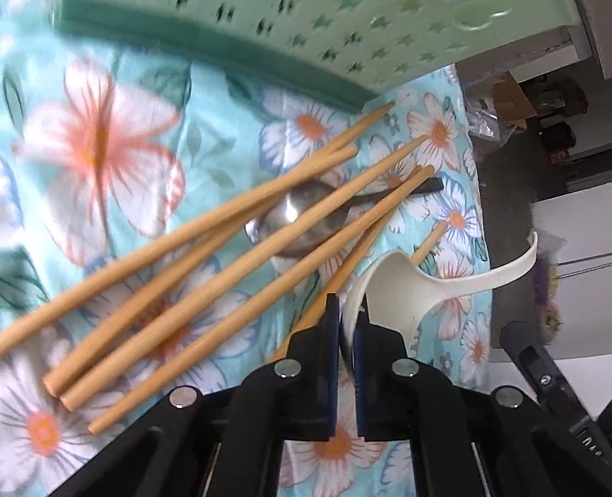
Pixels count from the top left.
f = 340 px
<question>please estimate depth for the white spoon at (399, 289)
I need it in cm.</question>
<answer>14.1 centimeters</answer>
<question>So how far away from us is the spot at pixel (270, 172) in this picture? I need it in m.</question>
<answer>0.144 meters</answer>
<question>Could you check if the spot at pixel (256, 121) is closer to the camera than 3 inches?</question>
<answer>no</answer>
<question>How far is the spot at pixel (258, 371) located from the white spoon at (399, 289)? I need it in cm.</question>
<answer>8.2 centimeters</answer>
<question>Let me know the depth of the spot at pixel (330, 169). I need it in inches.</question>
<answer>6.0 inches</answer>
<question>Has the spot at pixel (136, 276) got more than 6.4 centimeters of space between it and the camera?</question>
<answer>yes</answer>
